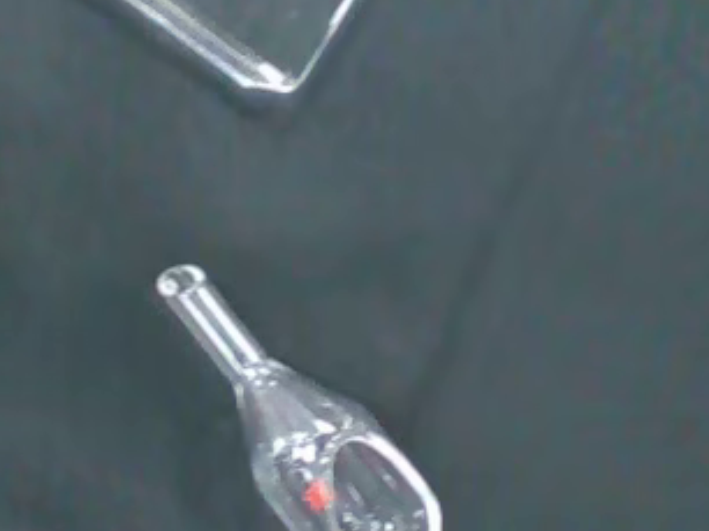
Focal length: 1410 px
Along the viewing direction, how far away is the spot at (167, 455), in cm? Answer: 37.7 centimeters
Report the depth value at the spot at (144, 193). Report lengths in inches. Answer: 15.6 inches
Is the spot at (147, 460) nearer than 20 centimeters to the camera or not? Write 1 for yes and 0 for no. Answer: 0
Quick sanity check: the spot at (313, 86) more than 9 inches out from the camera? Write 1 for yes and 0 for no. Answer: 1
